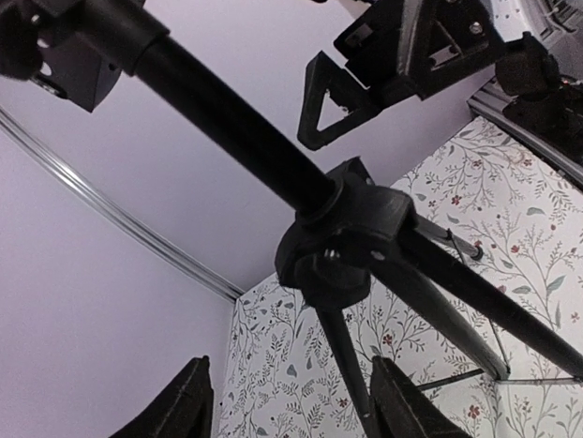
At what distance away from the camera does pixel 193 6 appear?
45.9 cm

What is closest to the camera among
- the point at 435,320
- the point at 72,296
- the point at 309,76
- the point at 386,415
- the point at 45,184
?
the point at 386,415

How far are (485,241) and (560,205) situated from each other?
11.6 centimetres

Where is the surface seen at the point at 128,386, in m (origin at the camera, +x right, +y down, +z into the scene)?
(-0.290, 0.302, 0.469)

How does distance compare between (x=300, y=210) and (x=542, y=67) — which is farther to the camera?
(x=542, y=67)

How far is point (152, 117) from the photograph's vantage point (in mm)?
574

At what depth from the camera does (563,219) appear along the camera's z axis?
0.289 m

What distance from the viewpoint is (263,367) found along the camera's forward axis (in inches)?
21.81

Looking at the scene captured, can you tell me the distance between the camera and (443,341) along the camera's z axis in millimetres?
336

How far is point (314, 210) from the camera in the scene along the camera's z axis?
12.4 cm

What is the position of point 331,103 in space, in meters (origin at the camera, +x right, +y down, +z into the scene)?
(0.075, -0.215, 0.569)

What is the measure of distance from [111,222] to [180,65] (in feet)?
2.301

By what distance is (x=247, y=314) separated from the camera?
71.1 centimetres

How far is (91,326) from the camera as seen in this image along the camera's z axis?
0.487 m

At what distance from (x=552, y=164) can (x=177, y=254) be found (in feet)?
2.577

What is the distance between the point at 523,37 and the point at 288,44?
38.2cm

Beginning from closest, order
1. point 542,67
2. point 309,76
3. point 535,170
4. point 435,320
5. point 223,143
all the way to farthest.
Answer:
point 223,143 → point 435,320 → point 309,76 → point 542,67 → point 535,170

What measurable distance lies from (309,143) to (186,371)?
0.164 meters

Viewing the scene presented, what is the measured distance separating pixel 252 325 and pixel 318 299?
1.987 ft

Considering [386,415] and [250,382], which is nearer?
[386,415]

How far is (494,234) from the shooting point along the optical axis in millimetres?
365

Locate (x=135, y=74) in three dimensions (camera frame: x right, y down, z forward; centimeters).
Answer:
(-5.4, -4.9, 9.3)

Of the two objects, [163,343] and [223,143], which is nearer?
[223,143]
